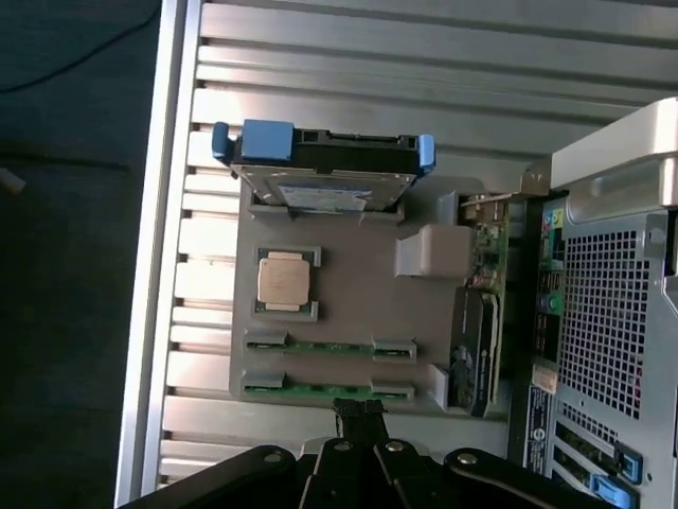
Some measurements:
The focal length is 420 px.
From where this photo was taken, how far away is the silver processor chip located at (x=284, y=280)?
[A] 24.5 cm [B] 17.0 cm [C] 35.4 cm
C

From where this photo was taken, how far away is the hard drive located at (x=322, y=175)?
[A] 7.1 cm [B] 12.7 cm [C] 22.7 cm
C

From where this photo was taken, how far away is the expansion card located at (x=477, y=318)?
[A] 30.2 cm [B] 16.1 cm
A

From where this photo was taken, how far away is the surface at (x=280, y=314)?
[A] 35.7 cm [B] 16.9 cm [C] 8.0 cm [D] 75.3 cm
A

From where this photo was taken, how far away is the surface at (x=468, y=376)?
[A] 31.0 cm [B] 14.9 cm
A

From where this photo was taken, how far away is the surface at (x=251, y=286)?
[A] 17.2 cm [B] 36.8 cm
B

